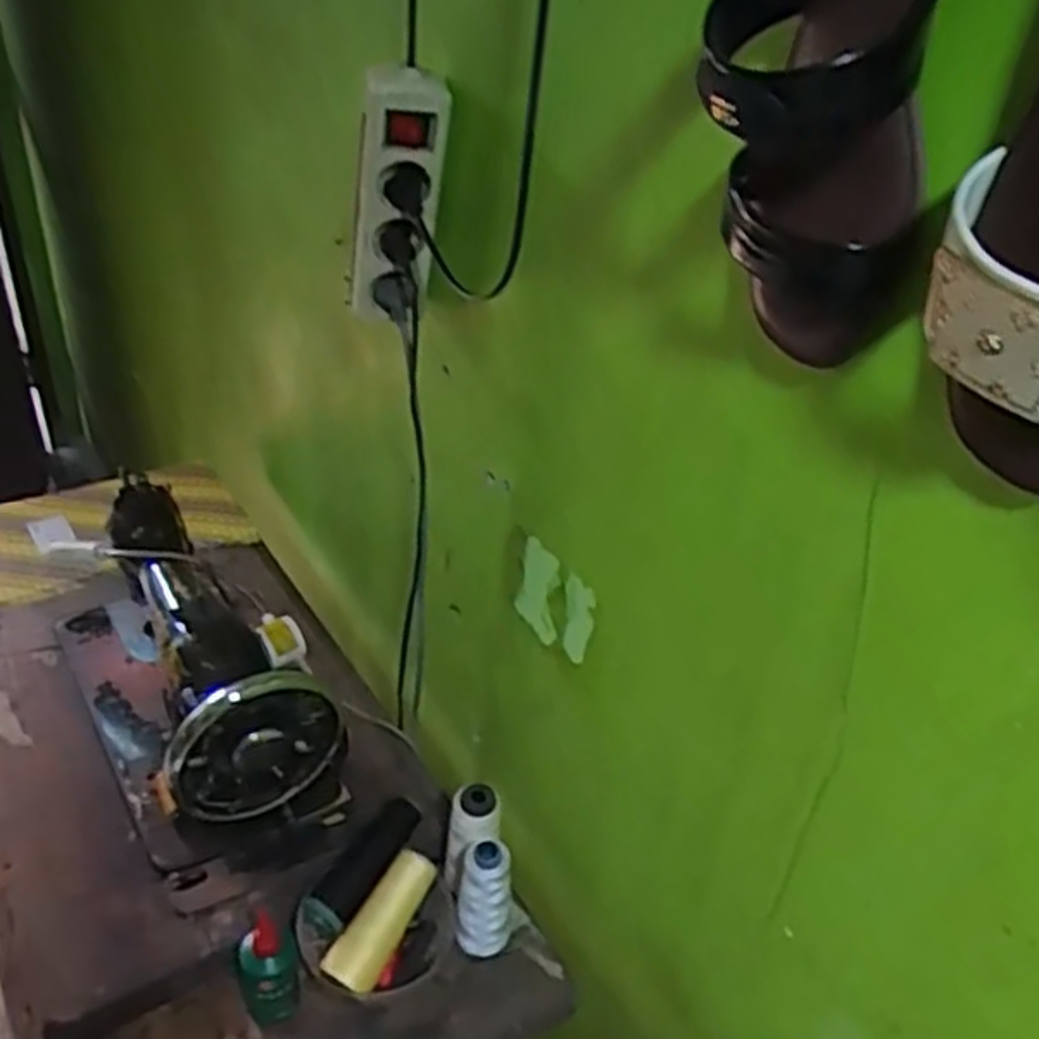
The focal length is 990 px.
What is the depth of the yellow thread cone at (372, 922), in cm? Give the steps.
Edges: (425, 856), (340, 985)
Physical size ≈ 12.3 cm
Apparent size = √((425 - 340)² + (985 - 856)²) = 154 px
Depth = focal length × physical size / apparent size = 990 × 12.3 / 154 = 79.1 cm
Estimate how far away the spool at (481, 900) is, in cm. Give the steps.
Edges: (486, 840), (483, 959)
Physical size ≈ 9.8 cm
Apparent size = √((486 - 483)² + (959 - 840)²) = 119 px
Depth = focal length × physical size / apparent size = 990 × 9.8 / 119 = 81.5 cm
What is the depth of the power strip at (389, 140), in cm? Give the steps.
Edges: (411, 66), (383, 319)
Physical size ≈ 18.7 cm
Apparent size = √((411 - 383)² + (319 - 66)²) = 255 px
Depth = focal length × physical size / apparent size = 990 × 18.7 / 255 = 72.6 cm
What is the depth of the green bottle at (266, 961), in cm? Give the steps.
Edges: (258, 911), (289, 1018)
Physical size ≈ 8.6 cm
Apparent size = √((289 - 258)² + (1018 - 911)²) = 111 px
Depth = focal length × physical size / apparent size = 990 × 8.6 / 111 = 76.7 cm
